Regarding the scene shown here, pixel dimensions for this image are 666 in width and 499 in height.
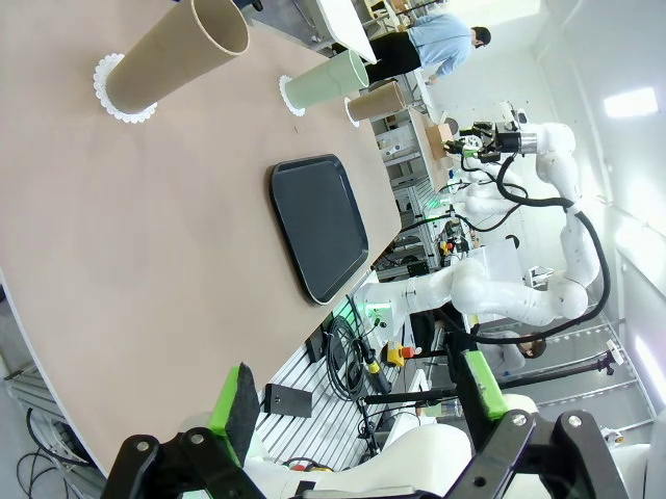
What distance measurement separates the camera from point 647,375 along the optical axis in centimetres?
296.2

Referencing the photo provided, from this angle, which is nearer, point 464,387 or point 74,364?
point 464,387

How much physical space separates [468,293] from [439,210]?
1.750 m

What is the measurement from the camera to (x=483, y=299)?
101.4 centimetres

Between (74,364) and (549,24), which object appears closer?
(74,364)

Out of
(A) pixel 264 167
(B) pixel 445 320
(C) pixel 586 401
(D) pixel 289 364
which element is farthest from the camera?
(C) pixel 586 401

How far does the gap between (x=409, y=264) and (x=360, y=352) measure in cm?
178.9

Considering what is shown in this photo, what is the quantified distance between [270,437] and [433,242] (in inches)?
82.86

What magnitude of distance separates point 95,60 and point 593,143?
14.402ft

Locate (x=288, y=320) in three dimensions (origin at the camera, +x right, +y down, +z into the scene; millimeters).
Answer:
(-74, 108, 581)

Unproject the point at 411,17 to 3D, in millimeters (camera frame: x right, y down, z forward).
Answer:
(868, -2696, 3655)

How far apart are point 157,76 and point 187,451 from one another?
13.94 inches

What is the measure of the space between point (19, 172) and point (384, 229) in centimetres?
96.0

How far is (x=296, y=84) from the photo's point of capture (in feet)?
2.347

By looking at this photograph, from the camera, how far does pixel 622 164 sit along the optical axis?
2743 millimetres

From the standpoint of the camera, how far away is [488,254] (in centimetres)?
263.8

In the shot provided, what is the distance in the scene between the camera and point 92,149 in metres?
0.320

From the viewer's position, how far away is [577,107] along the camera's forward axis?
3.384 meters

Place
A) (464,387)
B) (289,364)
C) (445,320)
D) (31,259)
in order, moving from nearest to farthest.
(464,387)
(31,259)
(289,364)
(445,320)

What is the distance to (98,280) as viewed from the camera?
30.8 cm

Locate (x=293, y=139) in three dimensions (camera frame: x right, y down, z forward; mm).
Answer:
(-83, -223, 717)

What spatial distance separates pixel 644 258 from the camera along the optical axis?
2701 millimetres

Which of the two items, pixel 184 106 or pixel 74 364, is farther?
pixel 184 106
